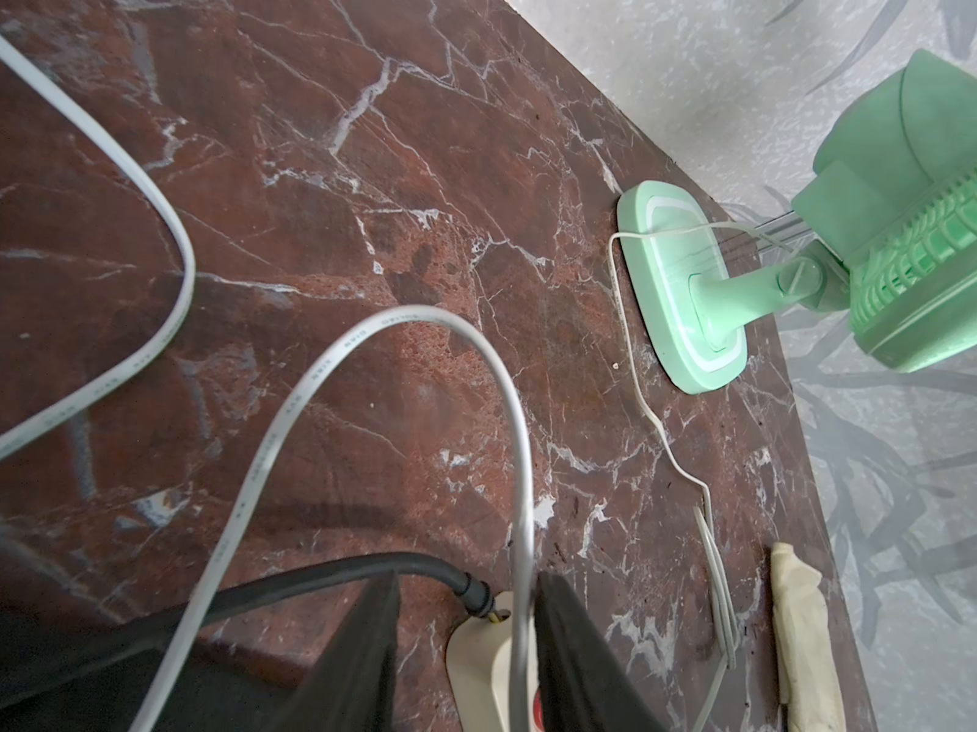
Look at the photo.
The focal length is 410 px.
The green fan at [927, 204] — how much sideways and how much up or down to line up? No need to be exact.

Right: 288 millimetres, up: 56 millimetres

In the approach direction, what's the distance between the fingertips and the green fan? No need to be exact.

208 millimetres

